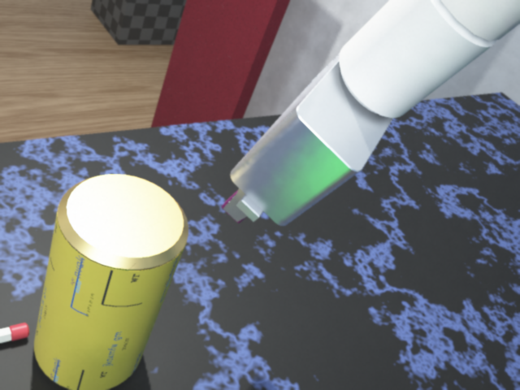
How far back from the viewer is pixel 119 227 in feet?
0.913

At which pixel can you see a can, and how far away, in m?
[106,279], 0.270 m

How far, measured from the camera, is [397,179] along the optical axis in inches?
25.38

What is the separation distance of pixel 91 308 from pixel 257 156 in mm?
117

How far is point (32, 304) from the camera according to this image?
1.213 ft

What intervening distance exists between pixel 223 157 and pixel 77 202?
288mm

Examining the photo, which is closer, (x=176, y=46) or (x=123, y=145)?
(x=123, y=145)

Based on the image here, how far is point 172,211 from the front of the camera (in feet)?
0.982

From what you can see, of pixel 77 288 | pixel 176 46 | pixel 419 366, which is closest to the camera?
pixel 77 288

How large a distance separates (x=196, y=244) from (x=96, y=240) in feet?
0.641

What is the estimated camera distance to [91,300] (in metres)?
0.280

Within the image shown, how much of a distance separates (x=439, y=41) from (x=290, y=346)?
0.878ft

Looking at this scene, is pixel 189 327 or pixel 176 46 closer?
pixel 189 327

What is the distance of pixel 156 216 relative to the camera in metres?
0.292

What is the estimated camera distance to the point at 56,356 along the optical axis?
0.317 m

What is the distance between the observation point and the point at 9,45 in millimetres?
2008

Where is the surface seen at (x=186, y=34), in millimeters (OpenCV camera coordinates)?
(-184, -402, 1425)

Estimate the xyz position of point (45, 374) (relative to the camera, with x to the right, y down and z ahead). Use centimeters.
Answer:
(-12.6, 10.5, 33.4)
